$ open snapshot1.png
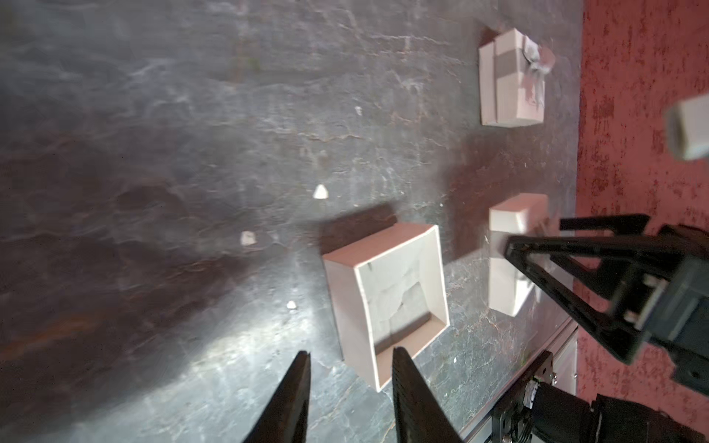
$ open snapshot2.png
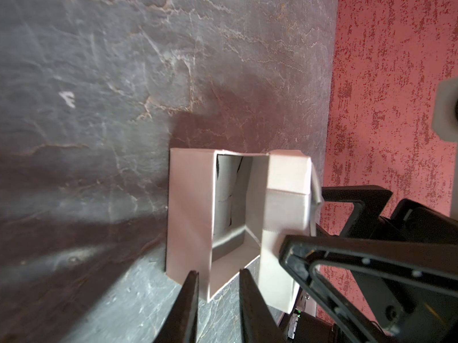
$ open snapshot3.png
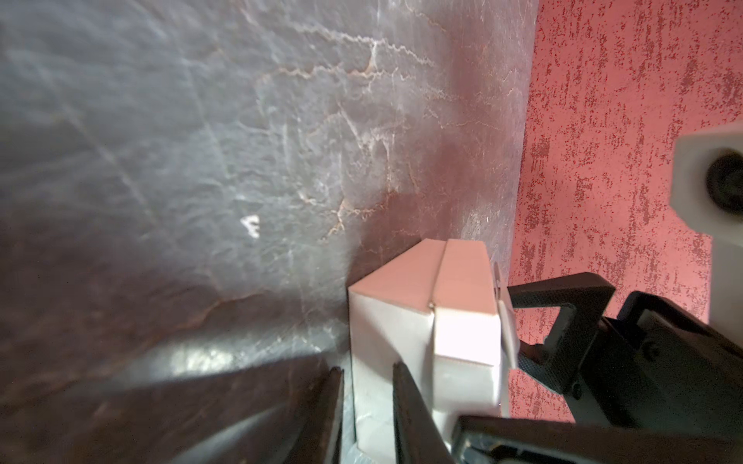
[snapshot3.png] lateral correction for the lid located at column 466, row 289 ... Right.
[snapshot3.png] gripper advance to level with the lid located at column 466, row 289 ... 1.2 centimeters.
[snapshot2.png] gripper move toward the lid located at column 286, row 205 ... Right 3.2 centimeters, up 3.3 centimeters, forward 1.3 centimeters.
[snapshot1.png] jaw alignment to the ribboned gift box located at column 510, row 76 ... Right 15.1 centimeters, up 9.5 centimeters.
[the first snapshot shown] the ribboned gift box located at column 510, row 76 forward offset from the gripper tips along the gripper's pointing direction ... 20.6 centimeters.
